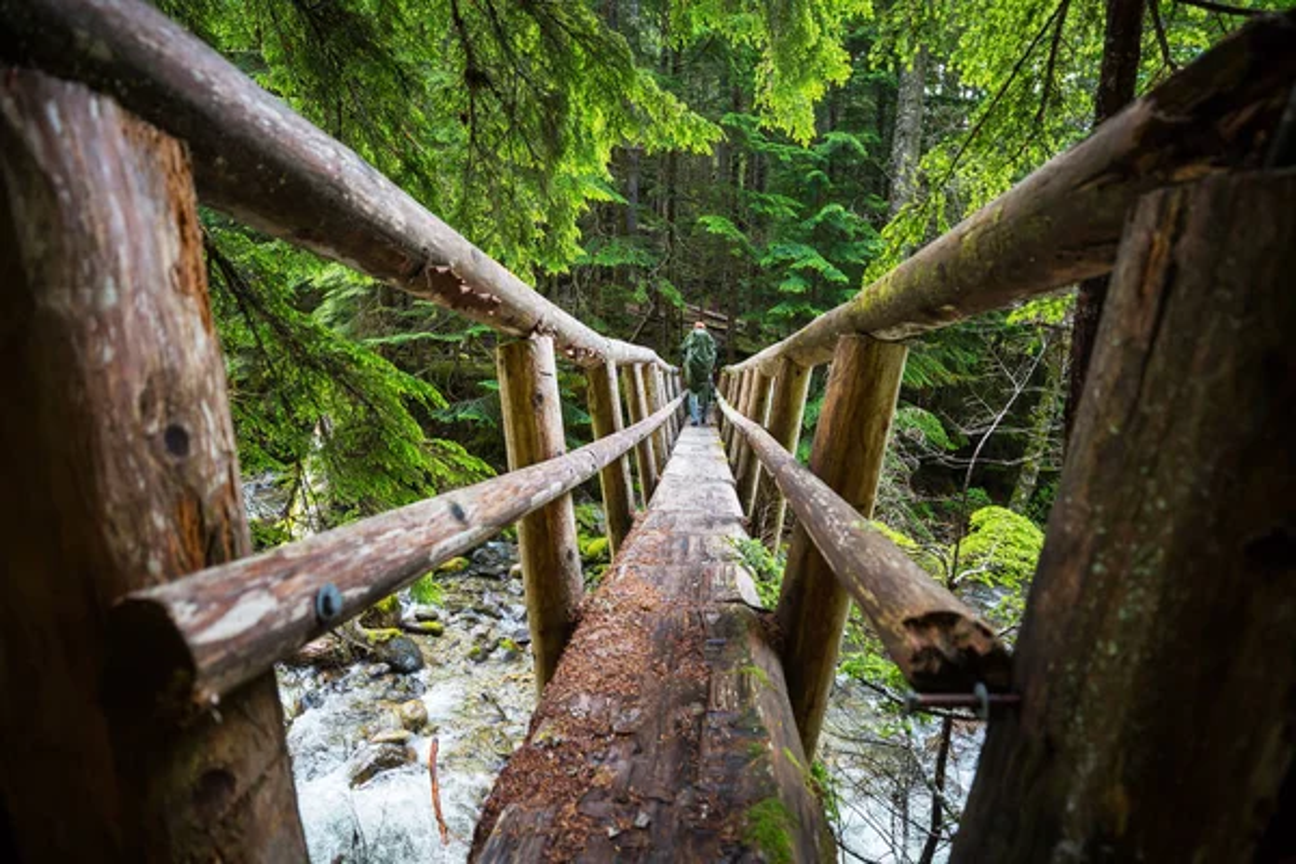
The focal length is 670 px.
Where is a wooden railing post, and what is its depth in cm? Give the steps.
Pixel: (856, 484)
Opposite edges: (808, 752), (869, 338)
Size in the image = √((869 - 808)² + (752 - 338)²) = 418 px
Real size ≈ 132.1 cm
Distance from the camera = focal length × real size / size in the image = 670 × 132.1 / 418 = 211.7 cm
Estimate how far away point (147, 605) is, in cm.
85.1
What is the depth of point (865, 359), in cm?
205.0
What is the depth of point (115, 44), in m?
0.917
